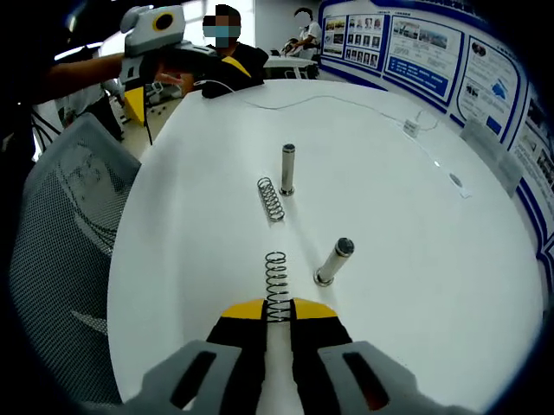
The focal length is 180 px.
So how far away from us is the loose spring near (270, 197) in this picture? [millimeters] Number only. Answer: 189
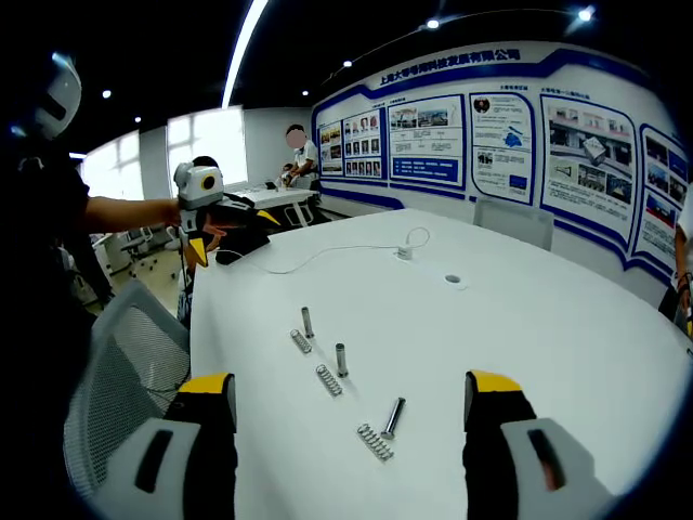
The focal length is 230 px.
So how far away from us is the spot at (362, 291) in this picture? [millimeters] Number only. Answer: 506
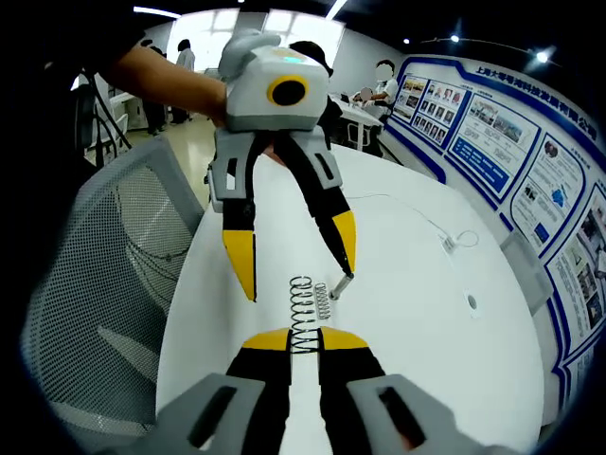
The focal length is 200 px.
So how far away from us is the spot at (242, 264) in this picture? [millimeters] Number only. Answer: 122
